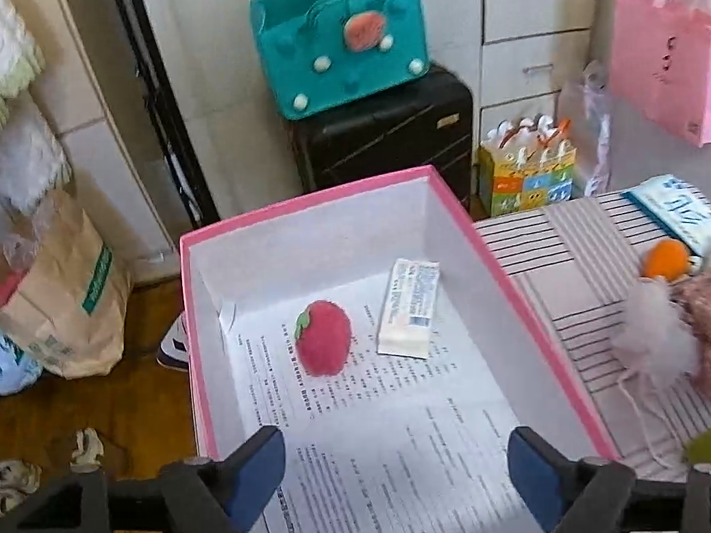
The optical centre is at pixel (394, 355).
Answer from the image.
How many cm is the orange ball from the camera along each axis? The axes are x forward, y left, z up; give signed x, y, z.
Answer: (42.9, -25.8, 5.6)
Report x, y, z in cm for the white tissue pack, relative to the camera, with axes x forward, y left, z up.
Answer: (41.4, -1.7, 0.7)
Write the position of the white fluffy toy relative to the camera as x, y, z, in cm, using the axes x forward, y left, z up.
Answer: (36.6, -20.8, -1.3)
